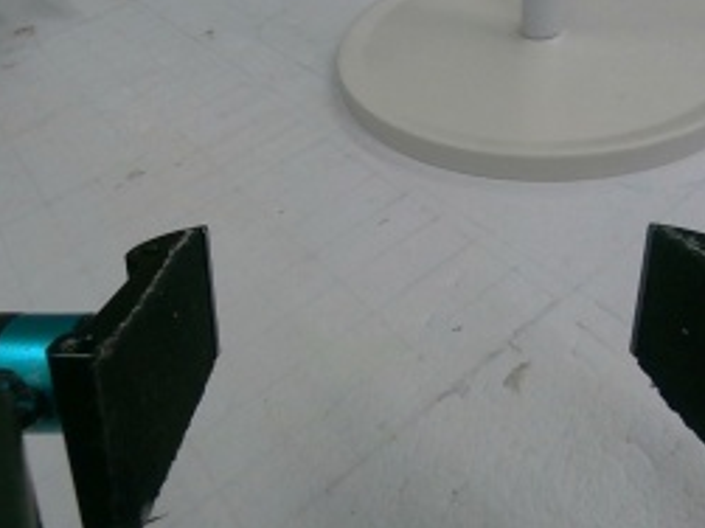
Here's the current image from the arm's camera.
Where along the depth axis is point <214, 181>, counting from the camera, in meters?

0.275 meters

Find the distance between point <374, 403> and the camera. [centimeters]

18.5 centimeters

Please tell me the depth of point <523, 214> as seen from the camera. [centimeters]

23.1 centimeters

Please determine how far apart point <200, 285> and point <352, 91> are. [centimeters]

21.2 centimeters

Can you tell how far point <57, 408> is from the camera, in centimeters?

6.7 centimeters

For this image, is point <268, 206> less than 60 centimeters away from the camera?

yes

